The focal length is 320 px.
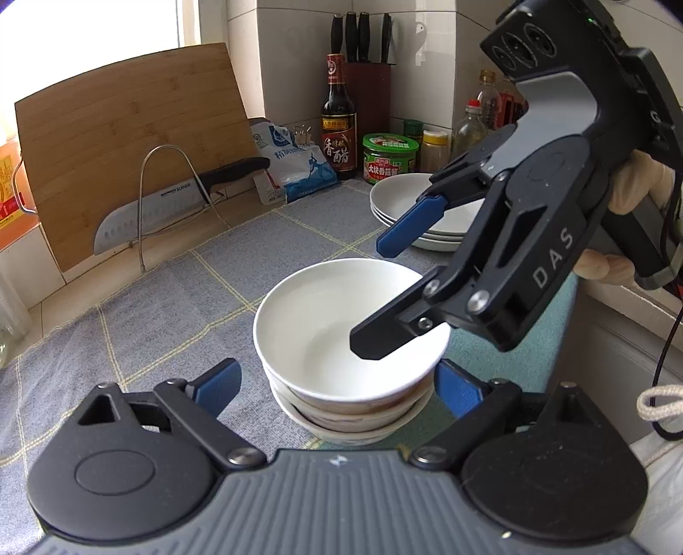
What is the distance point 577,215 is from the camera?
0.236ft

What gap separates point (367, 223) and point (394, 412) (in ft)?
1.090

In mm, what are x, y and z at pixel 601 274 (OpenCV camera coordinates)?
(135, -6, 123)

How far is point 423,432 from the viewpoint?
209 millimetres

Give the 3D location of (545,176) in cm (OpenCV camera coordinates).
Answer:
(7.0, -3.8, 8.8)

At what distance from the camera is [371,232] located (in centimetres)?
42.6

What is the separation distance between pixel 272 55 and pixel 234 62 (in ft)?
0.297

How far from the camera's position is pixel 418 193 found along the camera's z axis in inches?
18.52

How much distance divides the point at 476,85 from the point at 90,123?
687 millimetres

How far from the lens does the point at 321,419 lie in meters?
0.152

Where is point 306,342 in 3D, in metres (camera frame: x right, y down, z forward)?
(-0.021, 0.036, 0.204)

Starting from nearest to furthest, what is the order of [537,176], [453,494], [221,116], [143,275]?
[453,494], [537,176], [143,275], [221,116]

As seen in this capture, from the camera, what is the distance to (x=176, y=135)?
377 millimetres

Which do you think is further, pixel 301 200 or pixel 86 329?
pixel 301 200

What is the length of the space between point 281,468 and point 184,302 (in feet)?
1.028

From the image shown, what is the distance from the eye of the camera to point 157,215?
374mm

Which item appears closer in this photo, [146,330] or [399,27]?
[146,330]

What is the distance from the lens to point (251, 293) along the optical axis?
1.100ft

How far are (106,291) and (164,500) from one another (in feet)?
1.358

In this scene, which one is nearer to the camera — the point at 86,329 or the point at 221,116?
the point at 86,329

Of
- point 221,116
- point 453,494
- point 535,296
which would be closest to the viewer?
point 453,494

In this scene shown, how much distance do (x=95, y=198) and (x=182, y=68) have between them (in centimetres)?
23.2

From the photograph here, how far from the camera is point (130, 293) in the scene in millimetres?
333
